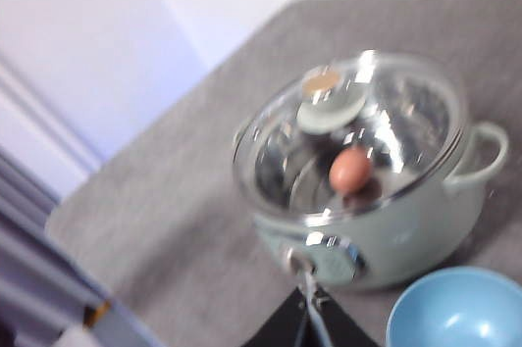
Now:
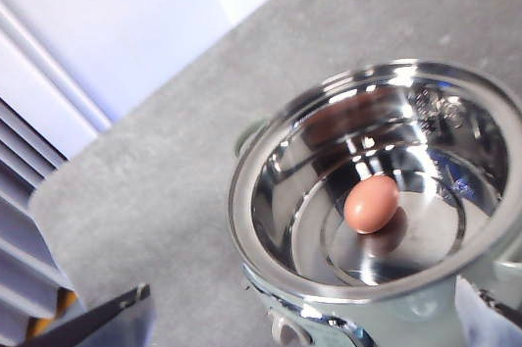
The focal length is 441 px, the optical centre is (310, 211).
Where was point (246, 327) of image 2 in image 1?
[257, 289]
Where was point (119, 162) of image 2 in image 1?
[125, 182]
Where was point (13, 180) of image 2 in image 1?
[10, 227]
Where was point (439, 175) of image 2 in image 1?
[402, 146]
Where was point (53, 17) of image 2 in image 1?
[47, 73]
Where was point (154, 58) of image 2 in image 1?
[141, 105]
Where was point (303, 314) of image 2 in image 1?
[307, 243]
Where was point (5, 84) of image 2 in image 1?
[3, 136]
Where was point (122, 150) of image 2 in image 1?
[127, 172]
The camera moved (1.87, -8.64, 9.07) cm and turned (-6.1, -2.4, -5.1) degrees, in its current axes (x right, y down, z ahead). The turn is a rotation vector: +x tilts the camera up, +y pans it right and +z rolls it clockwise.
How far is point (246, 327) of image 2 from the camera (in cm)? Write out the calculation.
Match in image 1: (257, 289)
Lens distortion: small
Without the rotation = (257, 289) rotated by (6.1, 2.4, 5.1) degrees = (272, 237)
Disparity in y = 237 - 327 = -90 px
Pixels from centre = 237 - 211 = 26 px
Depth = (focal length · move down - pixels from centre · move ahead) / disparity = (441 · (-8.64) - 26 · 9.07) / (-90) = (-3810.24 - 235.82) / (-90) = -4046.06 / (-90) = 45.0 cm
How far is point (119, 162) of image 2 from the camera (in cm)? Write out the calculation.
Match in image 1: (125, 182)
Lens distortion: small
Without the rotation = (125, 182) rotated by (6.1, 2.4, 5.1) degrees = (149, 120)
Disparity in y = 120 - 162 = -42 px
Pixels from centre = 120 - 211 = -91 px
Depth = (focal length · move down - pixels from centre · move ahead) / disparity = (441 · (-8.64) - (-91) · 9.07) / (-42) = (-3810.24 - (-825.37)) / (-42) = -2984.87 / (-42) = 71.1 cm
